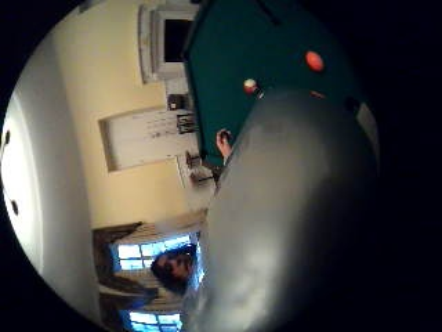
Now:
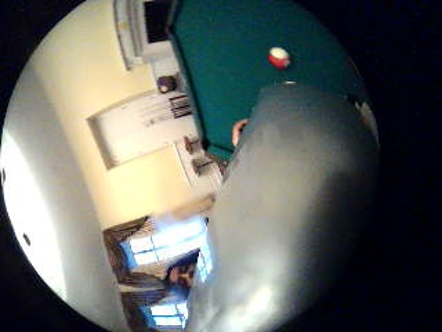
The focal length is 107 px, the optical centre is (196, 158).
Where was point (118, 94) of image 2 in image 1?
[131, 104]
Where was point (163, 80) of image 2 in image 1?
[173, 98]
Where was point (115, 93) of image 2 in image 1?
[128, 102]
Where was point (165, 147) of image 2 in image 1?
[167, 158]
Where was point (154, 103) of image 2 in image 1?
[162, 117]
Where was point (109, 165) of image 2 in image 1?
[111, 167]
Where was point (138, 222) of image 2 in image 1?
[130, 227]
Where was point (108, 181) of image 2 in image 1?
[107, 183]
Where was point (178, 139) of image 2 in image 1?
[180, 152]
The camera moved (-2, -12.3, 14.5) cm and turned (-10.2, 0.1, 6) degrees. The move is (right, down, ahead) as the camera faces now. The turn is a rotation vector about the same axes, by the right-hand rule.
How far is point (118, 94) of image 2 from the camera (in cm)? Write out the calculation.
In image 1: (131, 104)
Lens distortion: too large to triangulate
Depth by eye ≈ 191.0 cm
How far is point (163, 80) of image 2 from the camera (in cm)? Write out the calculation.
In image 1: (173, 98)
Lens distortion: too large to triangulate
Depth by eye ≈ 218.3 cm
